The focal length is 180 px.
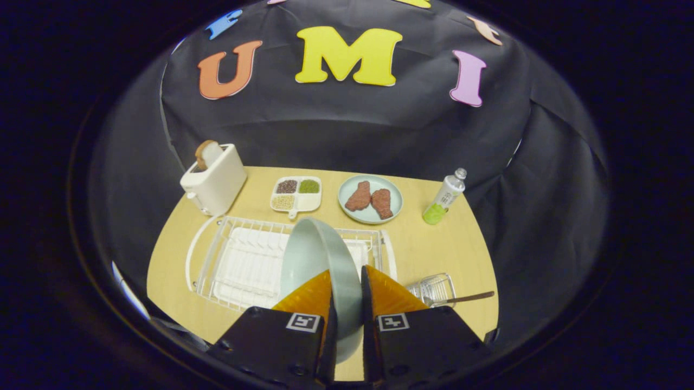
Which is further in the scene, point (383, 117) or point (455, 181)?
point (383, 117)

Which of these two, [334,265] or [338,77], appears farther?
[338,77]

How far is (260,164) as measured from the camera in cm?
74.2

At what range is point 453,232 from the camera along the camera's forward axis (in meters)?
0.49

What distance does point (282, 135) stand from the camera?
0.64m

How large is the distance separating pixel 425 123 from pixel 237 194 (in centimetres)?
77.3

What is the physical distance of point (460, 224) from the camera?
0.52 m

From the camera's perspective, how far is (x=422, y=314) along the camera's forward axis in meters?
0.06

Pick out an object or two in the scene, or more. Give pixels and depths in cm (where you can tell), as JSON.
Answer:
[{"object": "tabletop", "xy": [434, 244], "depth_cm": 45.3}, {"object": "small wire basket", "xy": [434, 288]}, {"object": "pale green plate", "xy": [320, 260]}, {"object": "white wire dish rack", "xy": [238, 265]}]

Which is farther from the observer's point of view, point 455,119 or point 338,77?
point 455,119

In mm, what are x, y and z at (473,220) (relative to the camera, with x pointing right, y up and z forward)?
(463, -92, 544)

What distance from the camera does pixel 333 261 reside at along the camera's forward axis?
0.378 feet

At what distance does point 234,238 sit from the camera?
0.39m

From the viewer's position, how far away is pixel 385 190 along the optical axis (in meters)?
0.58

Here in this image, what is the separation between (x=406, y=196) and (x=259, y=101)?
698 millimetres

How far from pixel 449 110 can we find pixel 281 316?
804 millimetres

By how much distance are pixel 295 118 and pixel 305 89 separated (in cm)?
14.0

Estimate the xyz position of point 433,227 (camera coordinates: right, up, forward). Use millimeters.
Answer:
(256, -102, 502)
